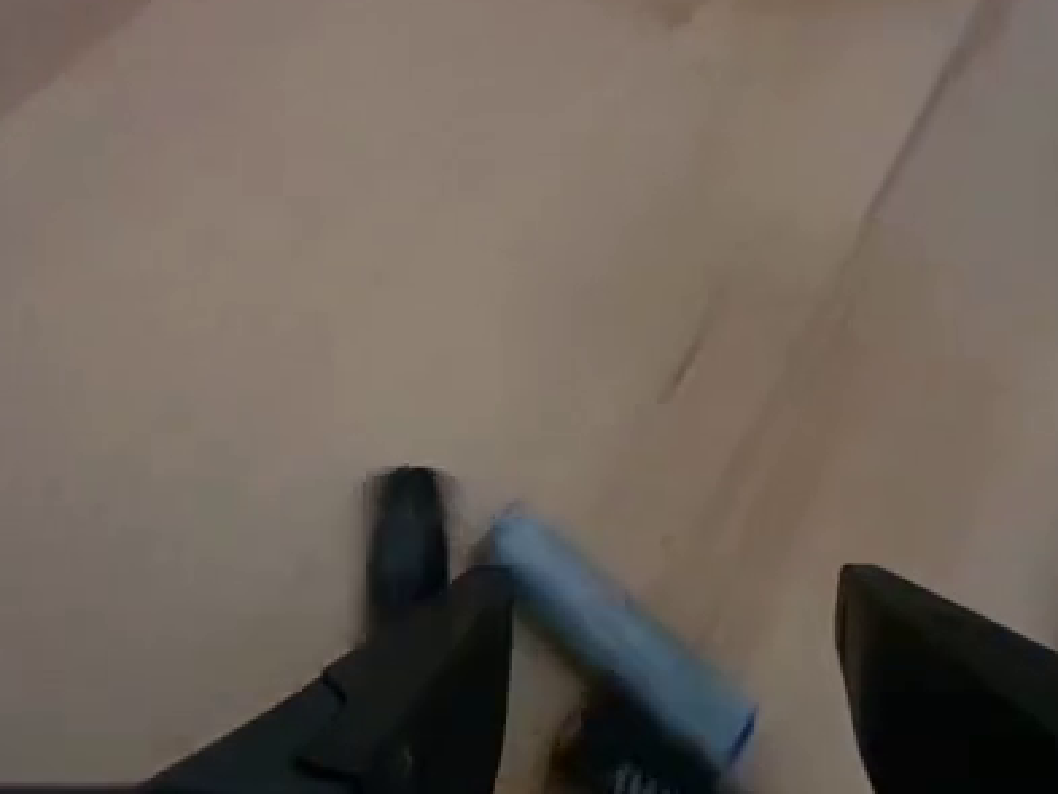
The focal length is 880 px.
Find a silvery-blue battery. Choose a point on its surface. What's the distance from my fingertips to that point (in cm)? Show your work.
Where the fingertips would meet: pixel (668, 604), depth ≈ 11.0 cm
Silvery-blue battery: pixel (577, 604), depth ≈ 11.2 cm
Forward = object depth - fingertip depth = 11.2 - 11.0 = 0.2 cm
Right of the fingertips ≈ -1.1 cm
Down from the fingertips ≈ 0.0 cm
Total distance = √(forward² + right² + down²) = √(0.2² + (-1.1)² + 0.0²) = 1.1 cm
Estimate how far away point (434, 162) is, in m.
0.134
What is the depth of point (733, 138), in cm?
15.3
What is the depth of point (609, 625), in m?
0.112
